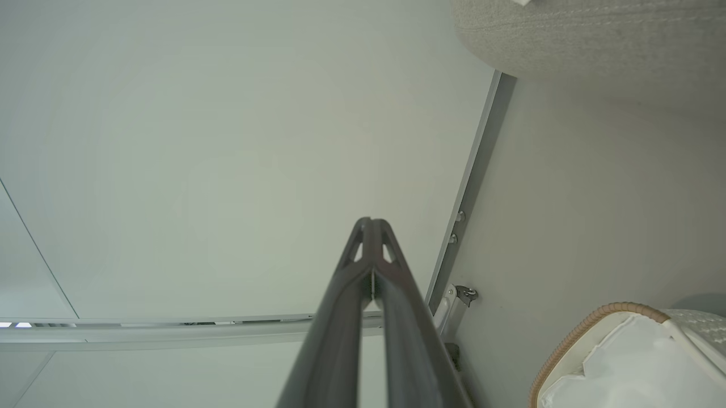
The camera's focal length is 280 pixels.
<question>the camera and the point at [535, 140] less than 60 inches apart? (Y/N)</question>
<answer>Y.</answer>
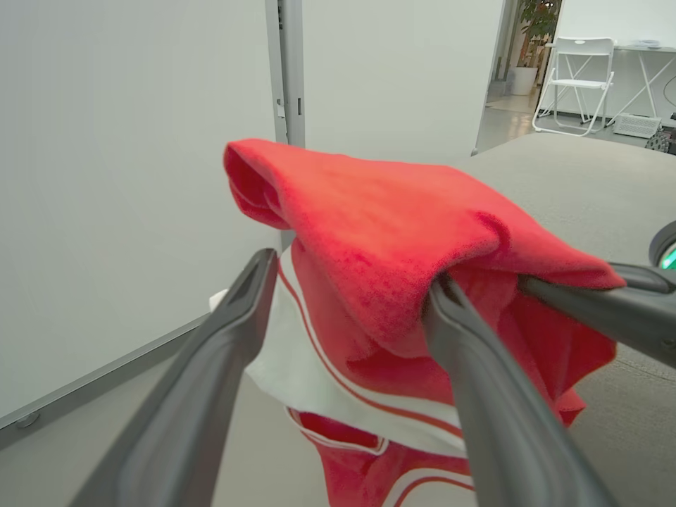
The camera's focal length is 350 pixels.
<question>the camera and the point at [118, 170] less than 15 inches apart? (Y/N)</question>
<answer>N.</answer>
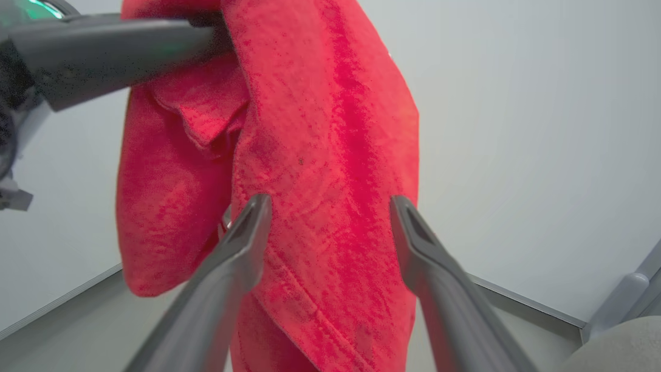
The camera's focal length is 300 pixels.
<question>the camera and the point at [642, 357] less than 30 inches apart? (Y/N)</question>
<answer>Y.</answer>
